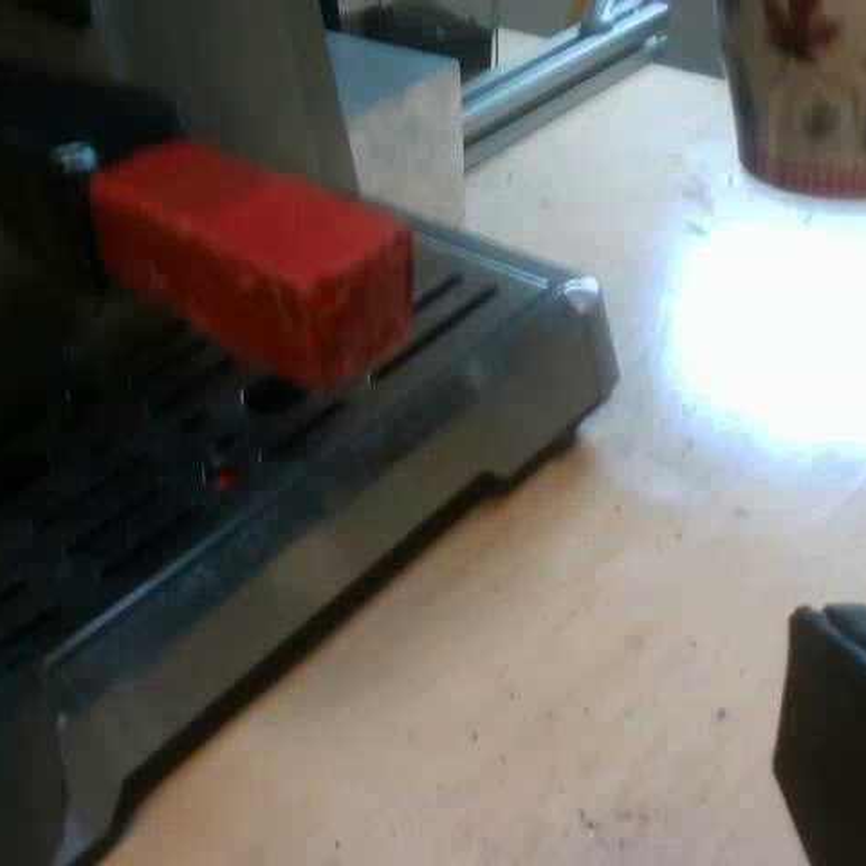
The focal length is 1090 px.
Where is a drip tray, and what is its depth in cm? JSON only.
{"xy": [26, 623], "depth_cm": 27.3}
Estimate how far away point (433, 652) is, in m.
0.33
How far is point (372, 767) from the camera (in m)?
0.30
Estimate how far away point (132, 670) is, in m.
0.27
